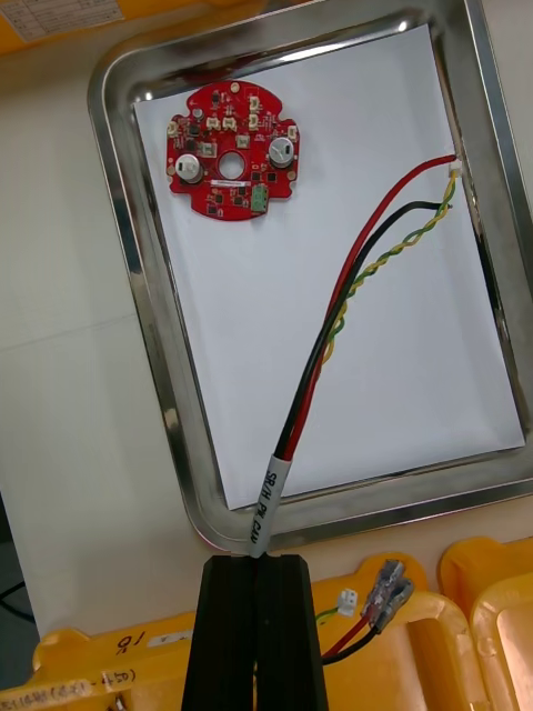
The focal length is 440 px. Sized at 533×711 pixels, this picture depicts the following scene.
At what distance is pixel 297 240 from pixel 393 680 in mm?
322

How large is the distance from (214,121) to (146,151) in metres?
0.054

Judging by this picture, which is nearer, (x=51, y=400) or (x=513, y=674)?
(x=513, y=674)

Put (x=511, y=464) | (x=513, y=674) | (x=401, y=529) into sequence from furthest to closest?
1. (x=401, y=529)
2. (x=511, y=464)
3. (x=513, y=674)

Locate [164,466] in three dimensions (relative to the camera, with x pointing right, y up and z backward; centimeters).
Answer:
(-6.8, -8.1, -32.1)

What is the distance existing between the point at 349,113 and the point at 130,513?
327 mm

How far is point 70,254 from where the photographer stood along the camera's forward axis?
318 millimetres

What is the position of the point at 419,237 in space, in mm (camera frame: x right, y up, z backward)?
(112, 82, -302)

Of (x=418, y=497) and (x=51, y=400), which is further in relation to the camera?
(x=51, y=400)

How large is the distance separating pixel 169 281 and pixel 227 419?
0.105 meters

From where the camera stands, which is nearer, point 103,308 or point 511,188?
point 511,188

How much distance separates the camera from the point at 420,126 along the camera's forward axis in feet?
0.986

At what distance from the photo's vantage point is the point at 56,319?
321 millimetres

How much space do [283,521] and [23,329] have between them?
0.233 metres

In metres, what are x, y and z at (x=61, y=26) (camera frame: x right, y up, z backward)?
(-0.135, 0.228, -0.300)

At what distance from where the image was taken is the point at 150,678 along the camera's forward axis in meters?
0.255

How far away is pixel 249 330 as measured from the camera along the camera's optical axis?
12.21 inches

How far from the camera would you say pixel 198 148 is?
11.78 inches

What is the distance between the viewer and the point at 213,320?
31.1 centimetres

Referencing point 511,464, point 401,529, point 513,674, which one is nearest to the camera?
point 513,674

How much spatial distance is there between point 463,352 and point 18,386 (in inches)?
12.74

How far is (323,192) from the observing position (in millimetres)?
305

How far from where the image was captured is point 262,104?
29.2cm
